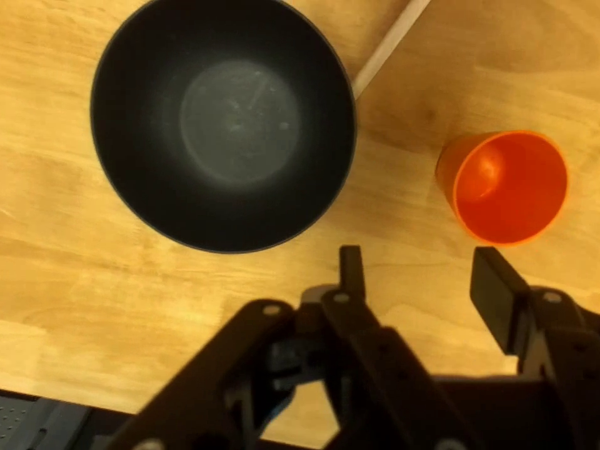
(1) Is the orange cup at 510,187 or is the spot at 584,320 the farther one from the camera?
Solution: the orange cup at 510,187
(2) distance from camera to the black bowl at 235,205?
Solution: about 37.4 cm
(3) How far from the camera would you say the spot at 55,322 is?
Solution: about 42.1 cm
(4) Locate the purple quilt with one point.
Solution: not in frame
